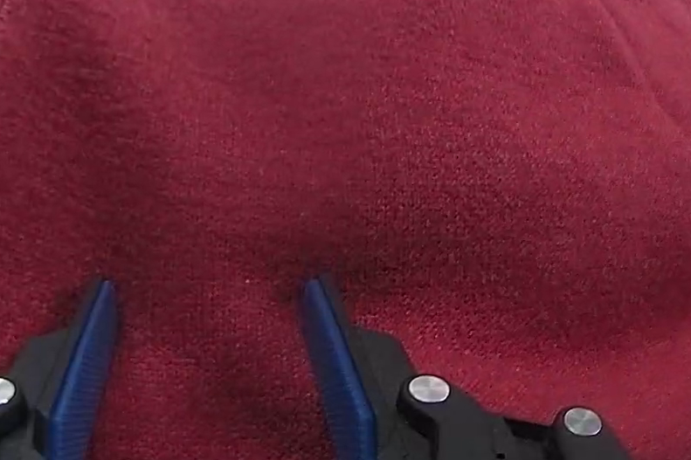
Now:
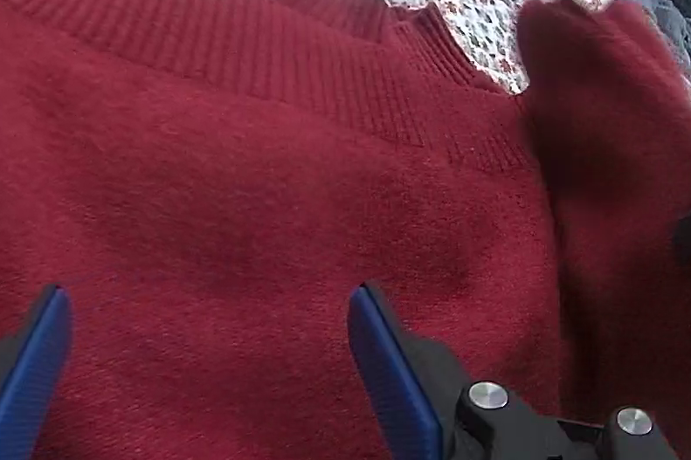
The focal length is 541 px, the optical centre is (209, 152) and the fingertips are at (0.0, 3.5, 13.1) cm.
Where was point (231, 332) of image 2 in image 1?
[428, 163]
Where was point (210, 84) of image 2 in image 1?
out of view
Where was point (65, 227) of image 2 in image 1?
[207, 91]
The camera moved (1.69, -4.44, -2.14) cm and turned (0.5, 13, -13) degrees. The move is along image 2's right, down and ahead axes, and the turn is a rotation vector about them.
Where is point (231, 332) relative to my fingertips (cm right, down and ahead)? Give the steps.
Match in image 1: (428, 163)
Lens distortion: small
With the camera's turn undone = (428, 163) rotated by (-0.5, -13, 13) degrees = (288, 200)
Shift in y = 200 − 332 = -132 px
Pixels from centre = 200 − 152 = 48 px
Depth = (focal length × move down − pixels from centre × move ahead) / shift = (541 × (-4.44) − 48 × (-2.14)) / (-132) = (-2402.04 − (-102.72)) / (-132) = -2299.32 / (-132) = 17.4 cm
Right of the camera ≈ 0.7 cm
Down from the camera ≈ 6.0 cm
From the fingertips = (right, down, depth) − fingertips = (0.7, 6.0, 17.4) − (0.0, 3.5, 13.1) = (0.7, 2.5, 4.3) cm
If I closed now, would that point be between the fingertips? no
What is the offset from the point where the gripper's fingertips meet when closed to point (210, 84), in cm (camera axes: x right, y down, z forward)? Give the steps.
Match in image 1: out of view, so can't triangulate
Estimated depth ≈ 22.3 cm
Right of the camera = (x − centre x) × depth / focal length = (210 − 209) × 22.3 / 541 = 0.0 cm
Down from the camera = (y − centre y) × depth / focal length = (84 − 152) × 22.3 / 541 = -2.8 cm
From the fingertips = (right, down, depth) − fingertips = (0.0, -2.8, 22.3) − (0.0, 3.5, 13.1) = (0.0, -6.3, 9.2) cm
If I closed now, would that point be between the fingertips? no
